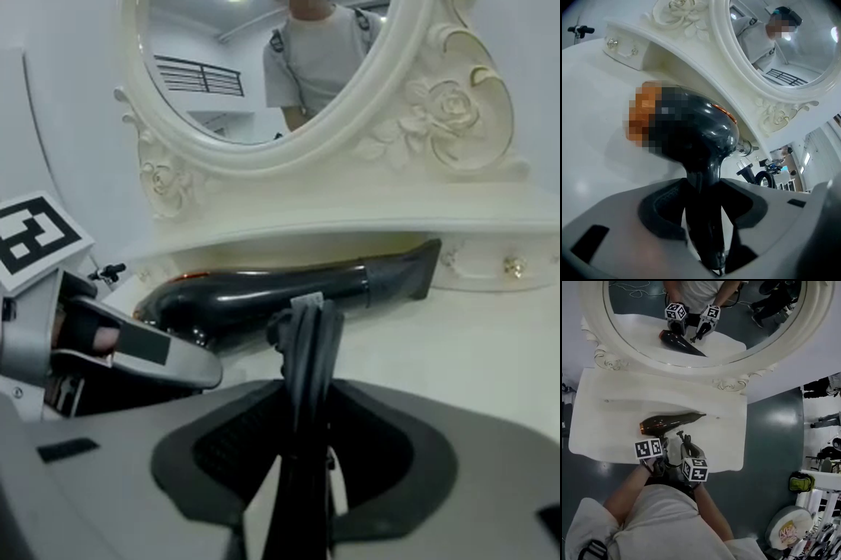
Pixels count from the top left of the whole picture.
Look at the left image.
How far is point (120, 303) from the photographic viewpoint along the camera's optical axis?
17.81 inches

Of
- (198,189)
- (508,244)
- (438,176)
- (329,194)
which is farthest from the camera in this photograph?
(198,189)

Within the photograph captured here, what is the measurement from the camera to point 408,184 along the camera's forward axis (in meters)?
0.245

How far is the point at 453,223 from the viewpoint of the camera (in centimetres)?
15.0

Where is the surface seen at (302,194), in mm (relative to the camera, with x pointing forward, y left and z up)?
(315, -31, 130)

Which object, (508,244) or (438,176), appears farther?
(438,176)

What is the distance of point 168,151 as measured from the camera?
14.22 inches

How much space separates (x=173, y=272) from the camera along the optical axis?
1.260 feet

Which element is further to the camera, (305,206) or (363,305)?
(305,206)

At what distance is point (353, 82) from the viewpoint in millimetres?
194

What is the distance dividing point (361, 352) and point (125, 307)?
1.518 ft

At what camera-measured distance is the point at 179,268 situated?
38.3 centimetres

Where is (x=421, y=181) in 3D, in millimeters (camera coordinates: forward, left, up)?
(235, -182, 130)

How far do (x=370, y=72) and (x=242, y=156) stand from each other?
0.211m

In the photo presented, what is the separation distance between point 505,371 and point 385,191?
0.818 ft

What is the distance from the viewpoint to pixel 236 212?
38.4 centimetres

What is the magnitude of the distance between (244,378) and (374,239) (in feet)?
0.652
